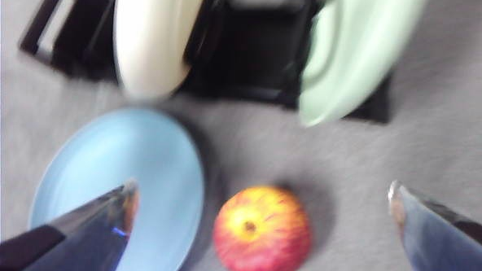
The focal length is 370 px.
alignment offset from the gripper's centerline to the apple located at <262, 233> (millimeters): left by 3, down by 97
axial distance tip to the apple located at <262, 233> (millimeters): 99
sideways offset of the blue plate located at <159, 179> from fingertips (millimeters): left by 109
